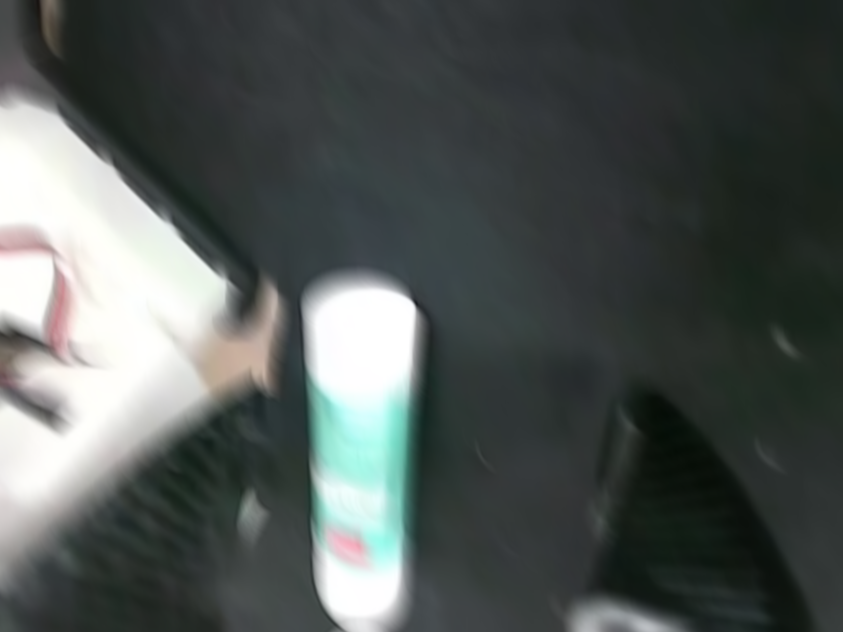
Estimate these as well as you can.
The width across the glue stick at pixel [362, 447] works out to 20 mm.
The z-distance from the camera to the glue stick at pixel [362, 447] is 142 mm.
